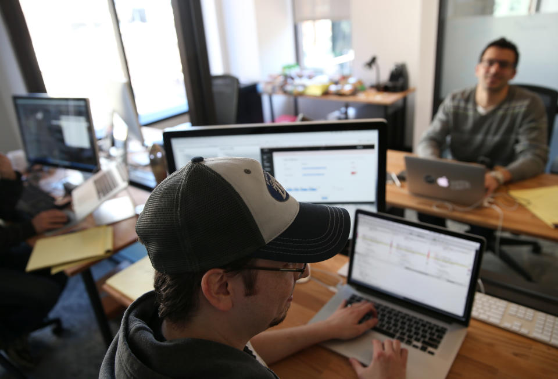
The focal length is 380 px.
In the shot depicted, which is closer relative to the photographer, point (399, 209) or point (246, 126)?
point (246, 126)

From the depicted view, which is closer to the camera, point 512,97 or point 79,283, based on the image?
point 512,97

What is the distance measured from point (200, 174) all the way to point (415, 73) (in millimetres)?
4050

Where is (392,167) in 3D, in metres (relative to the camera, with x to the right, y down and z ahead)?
(0.63, -0.12, 2.11)

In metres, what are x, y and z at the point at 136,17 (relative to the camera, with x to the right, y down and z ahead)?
(-1.43, -1.73, 3.82)

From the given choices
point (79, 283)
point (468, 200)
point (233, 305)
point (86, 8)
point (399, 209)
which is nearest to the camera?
point (233, 305)

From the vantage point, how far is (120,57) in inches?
143

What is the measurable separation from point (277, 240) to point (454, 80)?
11.8 feet

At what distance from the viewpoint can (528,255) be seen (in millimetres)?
2490

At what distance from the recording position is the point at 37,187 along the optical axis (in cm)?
210

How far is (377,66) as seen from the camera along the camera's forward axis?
4387mm

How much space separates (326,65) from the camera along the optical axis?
16.5 ft

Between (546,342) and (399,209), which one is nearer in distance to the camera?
(546,342)

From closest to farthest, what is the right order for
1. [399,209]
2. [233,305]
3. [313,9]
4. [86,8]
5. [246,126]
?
[233,305]
[246,126]
[399,209]
[86,8]
[313,9]

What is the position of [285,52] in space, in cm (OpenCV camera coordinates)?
(8, -186, 515)

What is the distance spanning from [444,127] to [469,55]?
5.31ft

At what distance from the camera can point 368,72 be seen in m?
4.52

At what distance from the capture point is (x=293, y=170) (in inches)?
50.5

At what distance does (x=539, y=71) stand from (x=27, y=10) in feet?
13.7

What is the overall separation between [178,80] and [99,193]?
9.66ft

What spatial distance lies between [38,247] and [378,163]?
148 cm

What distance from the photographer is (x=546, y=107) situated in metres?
2.21

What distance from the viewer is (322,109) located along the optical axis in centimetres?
495
